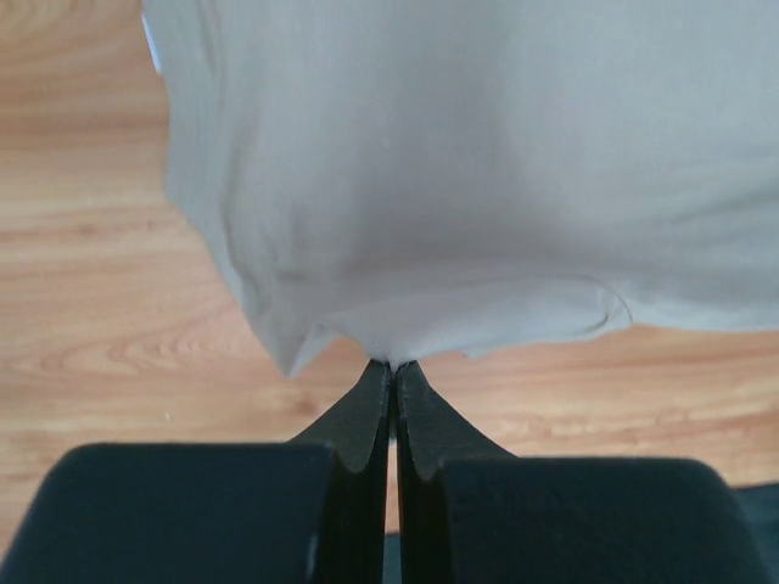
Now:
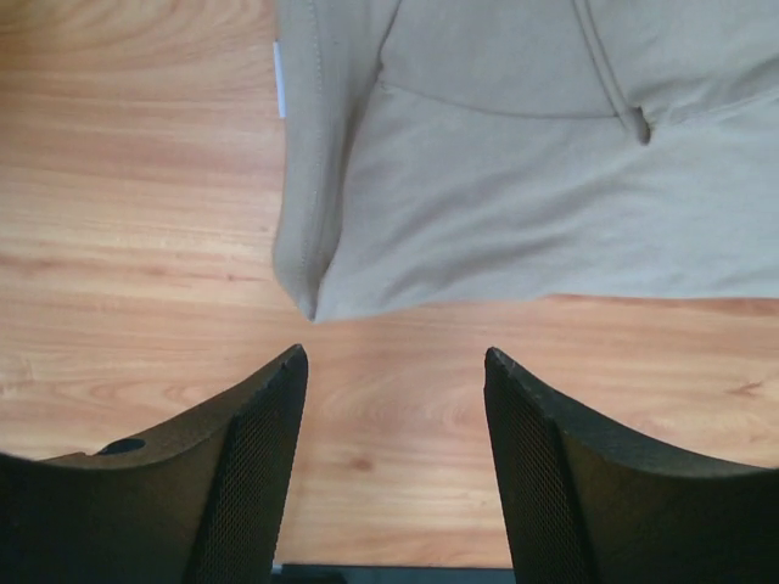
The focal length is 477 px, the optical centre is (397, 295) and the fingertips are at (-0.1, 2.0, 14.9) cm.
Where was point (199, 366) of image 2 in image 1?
[135, 320]
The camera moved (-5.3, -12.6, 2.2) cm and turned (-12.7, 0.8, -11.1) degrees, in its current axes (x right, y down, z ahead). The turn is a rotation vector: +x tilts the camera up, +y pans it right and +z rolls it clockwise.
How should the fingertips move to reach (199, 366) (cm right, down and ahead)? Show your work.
Same point in image 1: (135, 320)
Lens distortion: small
Without the rotation = (135, 320) rotated by (12.7, -0.8, 11.1) degrees = (130, 160)
Disparity in y = 160 − 366 = -206 px
Pixels from centre = 160 − 295 = -135 px
Depth = (focal length × move down − pixels from centre × move ahead) ÷ disparity = (477 × (-12.6) − (-135) × 2.2) ÷ (-206) = (-6010.2 − (-297)) ÷ (-206) = -5713.2 ÷ (-206) = 27.7 cm
Right of the camera = (x − centre x) × depth ÷ focal length = (199 − 397) × 27.7 ÷ 477 = -11.5 cm
Down from the camera = (y − centre y) × depth ÷ focal length = (366 − 295) × 27.7 ÷ 477 = 4.1 cm
From the fingertips = (right, down, depth) − fingertips = (-11.5, 4.1, 27.7) − (-0.1, 2.0, 14.9) = (-11.4, 2.1, 12.8) cm
Between the fingers? no
